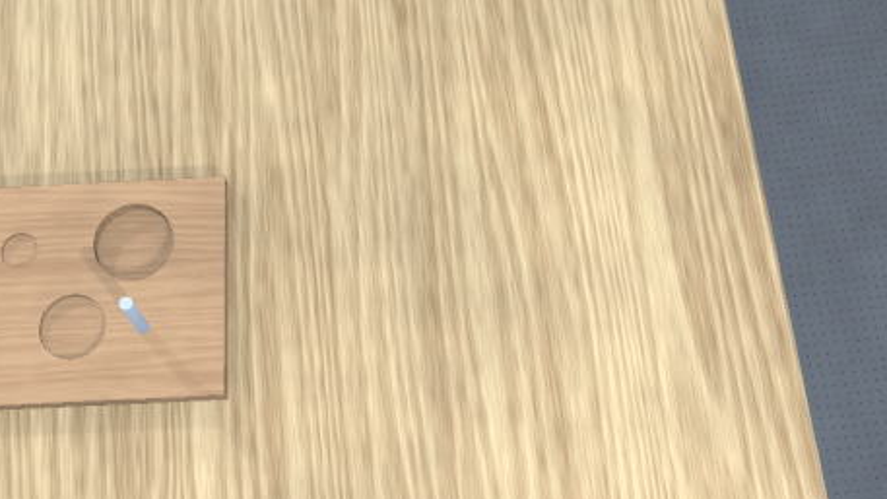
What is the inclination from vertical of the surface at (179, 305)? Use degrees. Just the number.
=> 90
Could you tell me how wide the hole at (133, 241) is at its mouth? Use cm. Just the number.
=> 3.3
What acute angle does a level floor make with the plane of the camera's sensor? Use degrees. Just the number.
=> 18
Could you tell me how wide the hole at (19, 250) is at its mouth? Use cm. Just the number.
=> 1.5
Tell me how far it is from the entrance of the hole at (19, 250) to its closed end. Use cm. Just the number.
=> 0.3
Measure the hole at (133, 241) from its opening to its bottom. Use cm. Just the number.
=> 0.8
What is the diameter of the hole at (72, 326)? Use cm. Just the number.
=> 2.7
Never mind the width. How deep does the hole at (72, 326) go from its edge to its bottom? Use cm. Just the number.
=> 0.4
